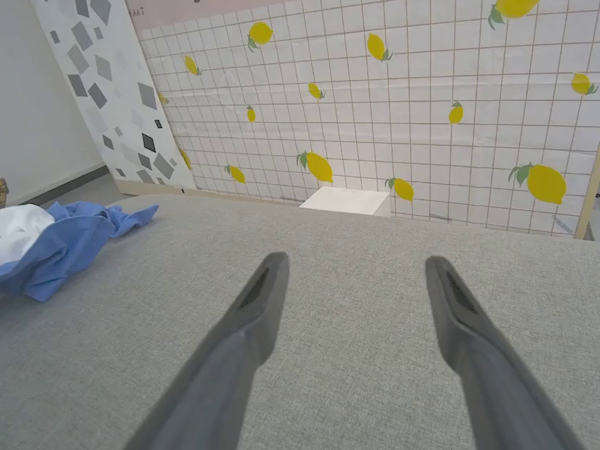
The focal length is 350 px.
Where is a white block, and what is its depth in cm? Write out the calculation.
Position in the image: (333, 199)
Endpoints: (310, 197), (389, 204)
Size in pixels = sqrt((389 - 310)^2 + (204 - 197)^2) = 79 px
True size: about 23.0 cm
Depth = focal length * true size / size in pixels = 350 * 23.0 / 79 = 101.9 cm
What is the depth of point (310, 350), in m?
0.253
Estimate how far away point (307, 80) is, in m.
0.890
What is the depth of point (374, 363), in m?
0.236
